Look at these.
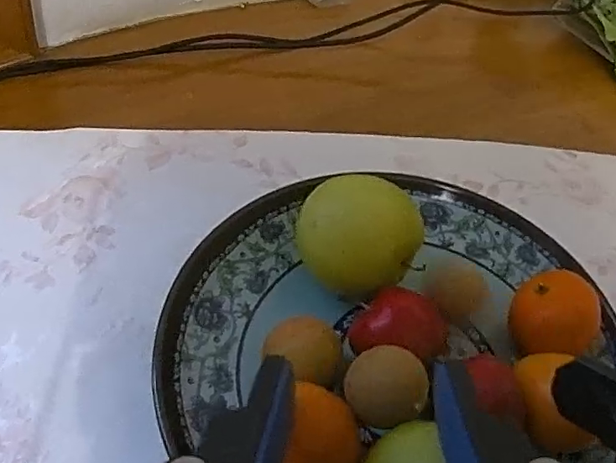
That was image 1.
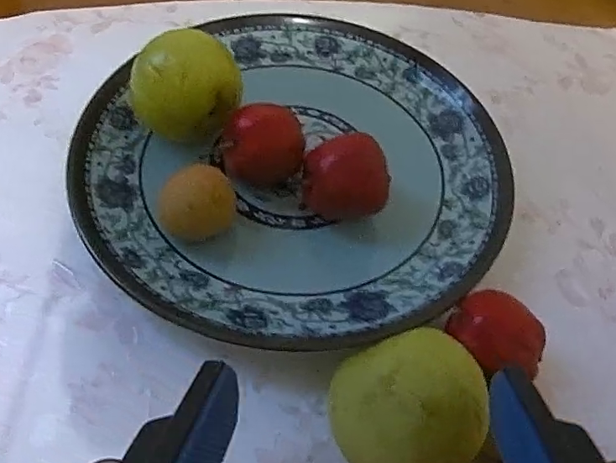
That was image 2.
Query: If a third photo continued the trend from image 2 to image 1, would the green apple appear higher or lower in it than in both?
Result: lower
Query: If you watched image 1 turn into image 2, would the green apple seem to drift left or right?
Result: left
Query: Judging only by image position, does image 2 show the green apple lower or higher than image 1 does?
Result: higher
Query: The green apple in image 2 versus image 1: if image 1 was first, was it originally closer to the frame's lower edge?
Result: yes
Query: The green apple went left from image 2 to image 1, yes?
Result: no
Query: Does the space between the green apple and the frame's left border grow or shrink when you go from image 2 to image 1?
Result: grow
